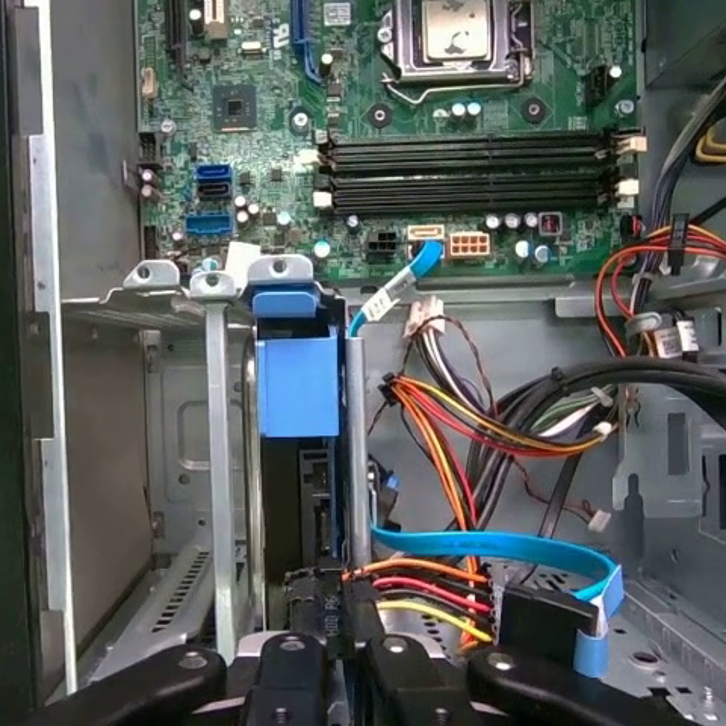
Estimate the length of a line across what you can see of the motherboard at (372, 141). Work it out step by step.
Real size ~ 24.0 cm
Opposite edges: (139, 141), (643, 141)
Size in pixels = 643 - 139 = 504 px
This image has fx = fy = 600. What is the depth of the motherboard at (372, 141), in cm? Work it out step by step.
Depth = focal length * real size / size in pixels = 600 * 24.0 / 504 = 28.6 cm
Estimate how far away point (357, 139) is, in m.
0.29
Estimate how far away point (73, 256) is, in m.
0.23
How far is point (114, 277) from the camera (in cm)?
26.8
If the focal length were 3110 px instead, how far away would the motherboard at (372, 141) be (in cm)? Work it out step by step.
Depth = focal length * real size / size in pixels = 3110 * 24.0 / 504 = 148.1 cm
